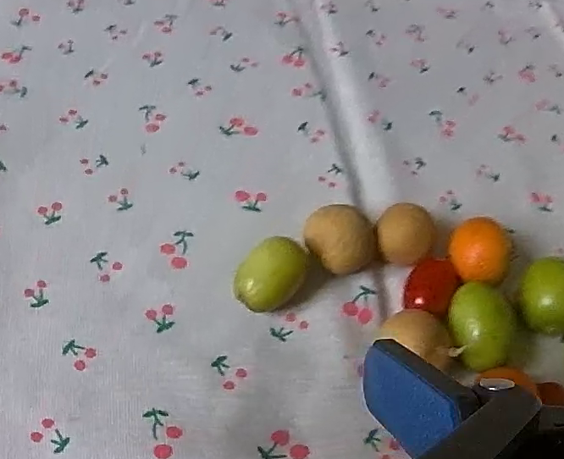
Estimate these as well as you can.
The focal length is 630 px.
Query: I'm trying to tell which is farther from the camera, the point at [473, 102] or the point at [125, 308]. Reply in plain English.
Result: The point at [473, 102] is the farther one.
Query: I'm trying to tell which is farther from the camera, the point at [494, 133] or the point at [486, 326]. Reply in plain English.
Result: The point at [494, 133] is the farther one.
Query: I'm trying to tell which is farther from the camera, the point at [281, 50] or the point at [544, 282]. Reply in plain English.
Result: The point at [281, 50] is the farther one.
Query: How far does the point at [406, 434] lie from the point of view of this shot? Reply in plain English.
Result: Roughly 12.1 centimeters from the viewpoint.
